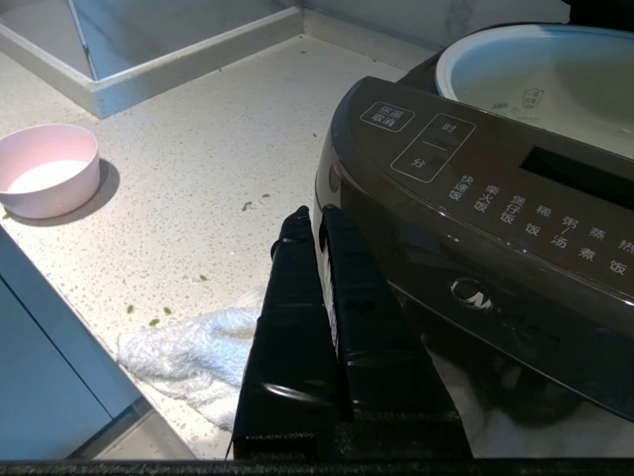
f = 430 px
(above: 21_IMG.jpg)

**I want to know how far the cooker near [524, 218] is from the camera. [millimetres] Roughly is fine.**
159 millimetres

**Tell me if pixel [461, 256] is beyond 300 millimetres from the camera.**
nope

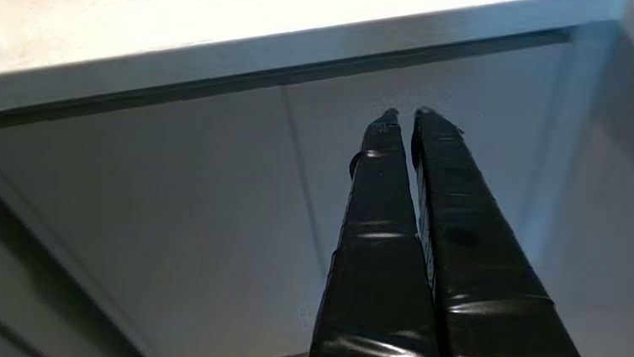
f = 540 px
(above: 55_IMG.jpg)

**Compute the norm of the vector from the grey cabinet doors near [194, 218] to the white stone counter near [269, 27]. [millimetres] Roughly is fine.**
299 millimetres

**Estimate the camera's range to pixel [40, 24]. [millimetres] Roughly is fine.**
535 millimetres

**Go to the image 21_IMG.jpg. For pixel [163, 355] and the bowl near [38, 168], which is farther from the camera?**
the bowl near [38, 168]

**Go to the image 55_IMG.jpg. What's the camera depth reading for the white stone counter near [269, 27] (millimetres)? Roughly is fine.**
497 millimetres

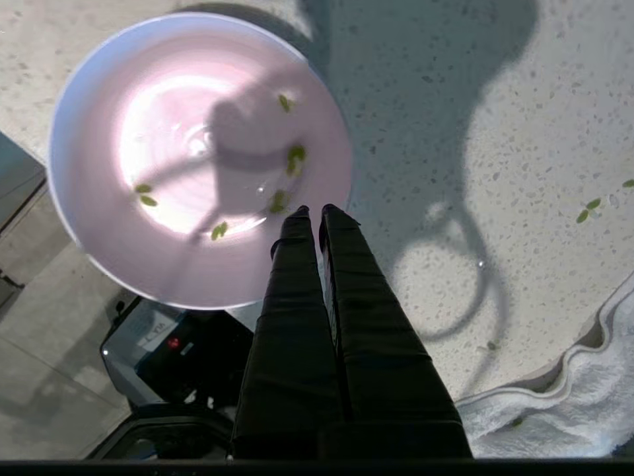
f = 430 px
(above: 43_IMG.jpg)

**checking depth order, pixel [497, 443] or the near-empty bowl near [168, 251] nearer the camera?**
the near-empty bowl near [168, 251]

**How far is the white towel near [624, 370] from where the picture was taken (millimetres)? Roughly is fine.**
280 millimetres

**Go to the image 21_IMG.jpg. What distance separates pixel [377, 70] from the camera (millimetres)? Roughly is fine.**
683 millimetres

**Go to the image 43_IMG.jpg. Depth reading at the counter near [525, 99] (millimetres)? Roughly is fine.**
223 millimetres

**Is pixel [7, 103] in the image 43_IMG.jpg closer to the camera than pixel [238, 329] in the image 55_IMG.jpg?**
yep

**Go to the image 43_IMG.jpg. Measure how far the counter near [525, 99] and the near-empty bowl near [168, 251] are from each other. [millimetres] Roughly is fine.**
195 millimetres

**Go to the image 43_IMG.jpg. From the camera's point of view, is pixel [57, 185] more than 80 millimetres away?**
yep

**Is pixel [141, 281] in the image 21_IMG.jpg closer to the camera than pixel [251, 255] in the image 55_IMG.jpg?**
yep

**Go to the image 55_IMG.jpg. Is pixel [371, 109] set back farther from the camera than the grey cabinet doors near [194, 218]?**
nope

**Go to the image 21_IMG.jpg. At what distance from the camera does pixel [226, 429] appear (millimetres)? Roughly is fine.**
288 millimetres

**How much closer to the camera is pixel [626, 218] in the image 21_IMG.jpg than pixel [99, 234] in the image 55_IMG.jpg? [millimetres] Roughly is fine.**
548 millimetres

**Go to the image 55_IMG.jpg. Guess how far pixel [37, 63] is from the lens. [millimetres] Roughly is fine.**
495 millimetres

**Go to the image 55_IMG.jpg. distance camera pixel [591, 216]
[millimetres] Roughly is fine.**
687 millimetres

